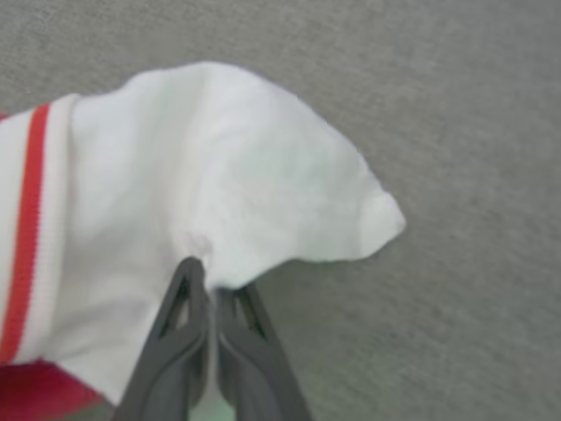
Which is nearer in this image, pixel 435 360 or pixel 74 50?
pixel 435 360

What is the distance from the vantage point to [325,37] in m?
0.18

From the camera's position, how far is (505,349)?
0.478 ft

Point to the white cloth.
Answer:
[209,183]

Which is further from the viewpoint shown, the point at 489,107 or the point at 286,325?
the point at 489,107

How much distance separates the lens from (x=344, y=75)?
177 millimetres

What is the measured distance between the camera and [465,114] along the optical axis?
0.17m

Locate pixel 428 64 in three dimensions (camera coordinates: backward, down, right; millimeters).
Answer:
(-181, -54, 54)

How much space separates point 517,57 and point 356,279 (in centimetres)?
10.8

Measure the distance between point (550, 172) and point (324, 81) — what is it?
0.272 feet

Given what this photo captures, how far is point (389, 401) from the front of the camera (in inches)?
5.40

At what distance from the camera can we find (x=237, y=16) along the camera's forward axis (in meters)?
0.18

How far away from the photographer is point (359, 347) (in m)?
0.14

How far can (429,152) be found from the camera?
0.17 m

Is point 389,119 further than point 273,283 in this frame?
Yes

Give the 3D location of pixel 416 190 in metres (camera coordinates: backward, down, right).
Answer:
(-0.162, -0.007, 0.045)

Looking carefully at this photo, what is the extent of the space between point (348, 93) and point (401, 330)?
8.5cm

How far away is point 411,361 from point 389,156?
68 millimetres
